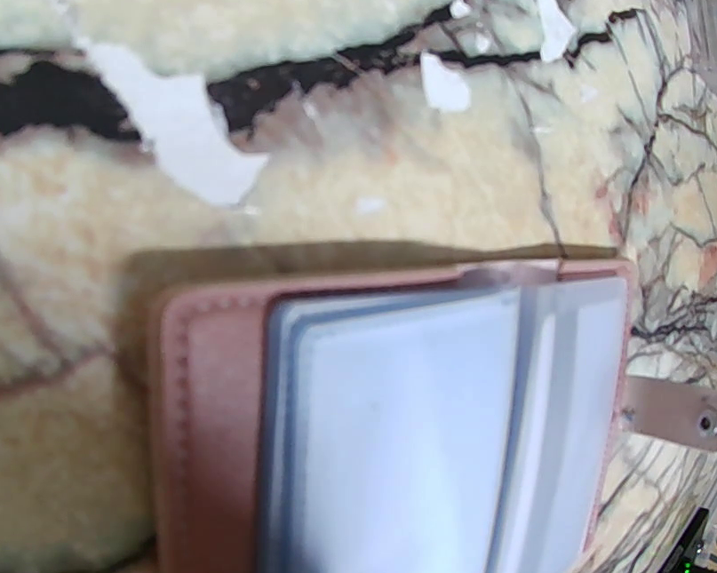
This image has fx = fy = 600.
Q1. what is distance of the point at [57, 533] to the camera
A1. 6.7 centimeters

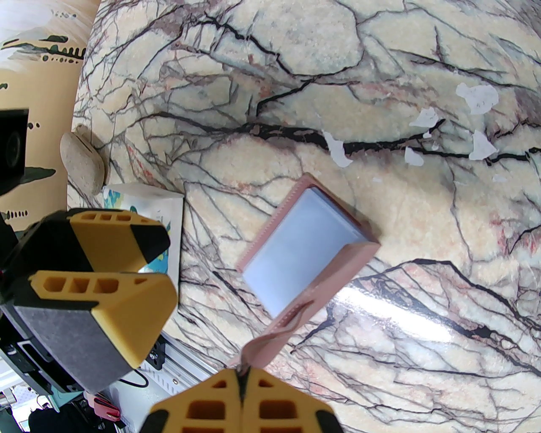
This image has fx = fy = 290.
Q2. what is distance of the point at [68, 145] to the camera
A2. 38.1 centimeters

